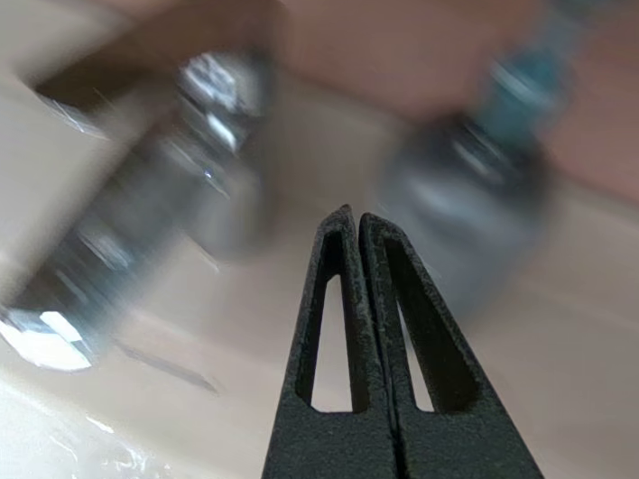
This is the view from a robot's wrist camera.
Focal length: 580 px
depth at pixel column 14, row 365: 39.0 cm.
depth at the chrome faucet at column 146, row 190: 25.0 cm.
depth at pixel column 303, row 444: 7.6 cm.
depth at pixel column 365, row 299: 10.3 cm.
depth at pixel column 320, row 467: 7.3 cm.
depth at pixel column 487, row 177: 22.7 cm.
